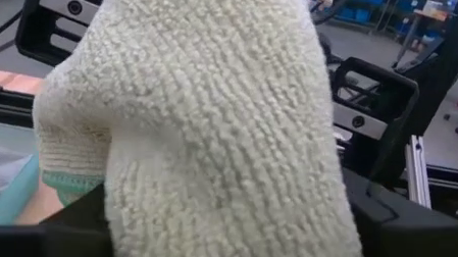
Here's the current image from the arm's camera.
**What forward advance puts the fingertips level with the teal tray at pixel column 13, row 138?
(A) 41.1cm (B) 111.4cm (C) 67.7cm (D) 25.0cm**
D

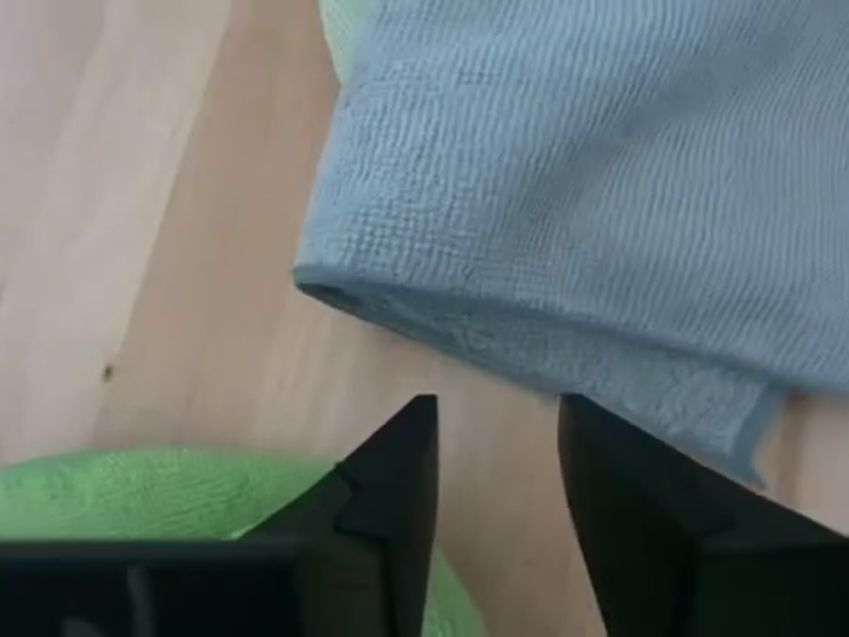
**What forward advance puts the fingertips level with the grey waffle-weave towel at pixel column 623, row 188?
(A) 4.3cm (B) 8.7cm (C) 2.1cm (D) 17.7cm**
A

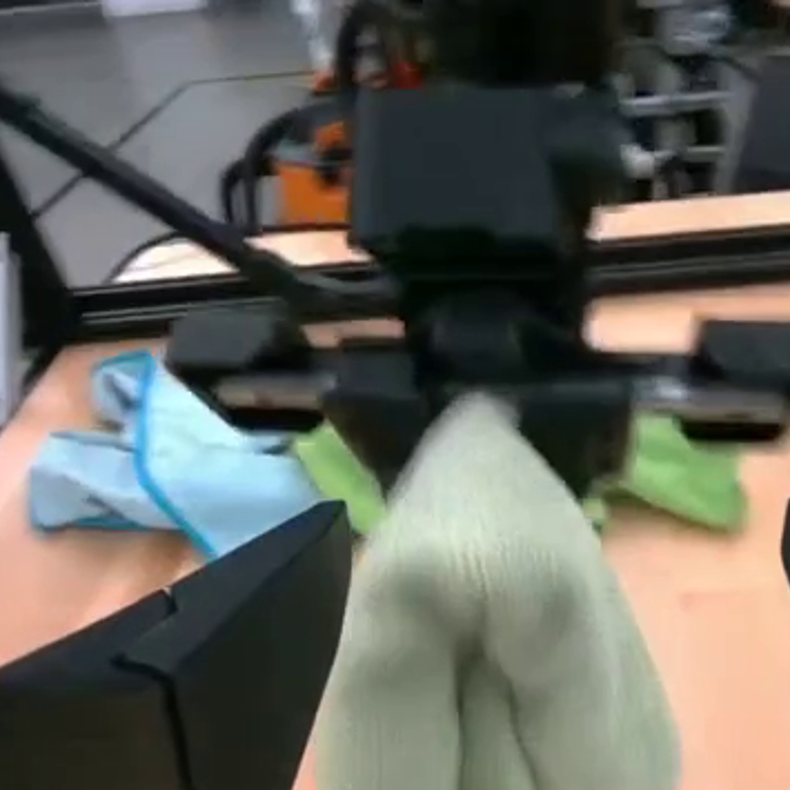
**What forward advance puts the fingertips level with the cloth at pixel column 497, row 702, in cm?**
1.6cm

